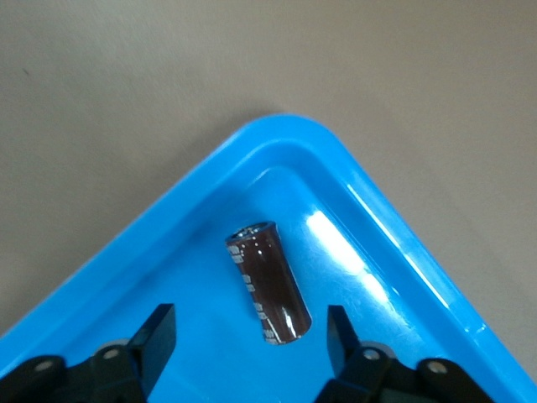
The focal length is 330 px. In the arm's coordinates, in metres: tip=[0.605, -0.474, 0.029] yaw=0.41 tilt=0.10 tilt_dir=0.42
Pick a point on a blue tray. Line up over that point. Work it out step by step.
Blue tray: pixel (277, 142)
Where the gripper would land: (248, 304)
Gap right in the image ≈ 0.015 m
Gap up in the image ≈ 0.093 m
Image right, in the arm's axes = (cos(yaw), sin(yaw)) = (cos(0.41), sin(0.41)) = (0.917, 0.399)
Image up, in the arm's axes = (-sin(yaw), cos(yaw)) = (-0.399, 0.917)
Move = gap right · image right + gap up · image up = 0.015 · (0.917, 0.399) + 0.093 · (-0.399, 0.917) = (-0.023, 0.091) m
Target = tip + move = (0.605, -0.474) + (-0.023, 0.091) = (0.582, -0.383) m
Distance to move = √((-0.023)² + 0.091²) = 0.094 m
Already lined up (within 0.02 m)? 0.094 ≥ 0.02, so no
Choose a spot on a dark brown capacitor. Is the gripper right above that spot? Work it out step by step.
Dark brown capacitor: pixel (268, 281)
Where the gripper would land: (248, 304)
Gap right in the image ≈ 0.010 m
Gap up in the image ≈ 0.022 m
Image right, in the arm's axes = (cos(yaw), sin(yaw)) = (cos(0.41), sin(0.41)) = (0.917, 0.399)
Image up, in the arm's axes = (-sin(yaw), cos(yaw)) = (-0.399, 0.917)
Move = gap right · image right + gap up · image up = 0.010 · (0.917, 0.399) + 0.022 · (-0.399, 0.917) = (0.000, 0.024) m
Target = tip + move = (0.605, -0.474) + (0.000, 0.024) = (0.605, -0.450) m
Distance to move = √(0.000² + 0.024²) = 0.024 m
Lined up (within 0.02 m)? 0.024 ≥ 0.02, so no
